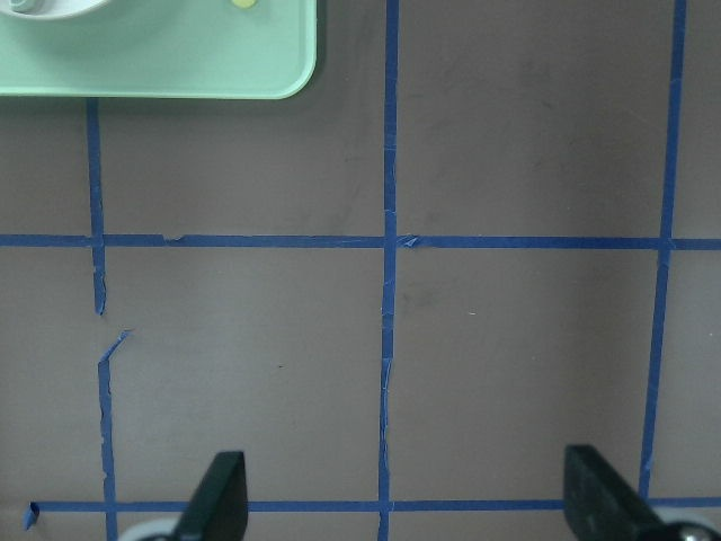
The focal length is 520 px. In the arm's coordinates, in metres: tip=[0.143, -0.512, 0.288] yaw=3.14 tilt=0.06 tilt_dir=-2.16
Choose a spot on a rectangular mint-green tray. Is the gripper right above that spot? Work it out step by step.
Rectangular mint-green tray: at (133, 47)
Spot straight below the gripper: (369, 321)
Error right in the picture ~ -0.180 m
Error up in the picture ~ 0.225 m
Picture right, in the arm's axes = (cos(yaw), sin(yaw)) = (cos(3.14), sin(3.14)) = (-1.000, 0.002)
Picture up, in the arm's axes = (-sin(yaw), cos(yaw)) = (-0.002, -1.000)
Move = error right * picture right + error up * picture up = -0.180 * (-1.000, 0.002) + 0.225 * (-0.002, -1.000) = (0.180, -0.225) m
Target = tip + move = (0.143, -0.512) + (0.180, -0.225) = (0.323, -0.737) m
Distance to move = sqrt(0.180**2 + (-0.225)**2) = 0.288 m
Lined up (within 0.02 m)? 0.288 >= 0.02, so no
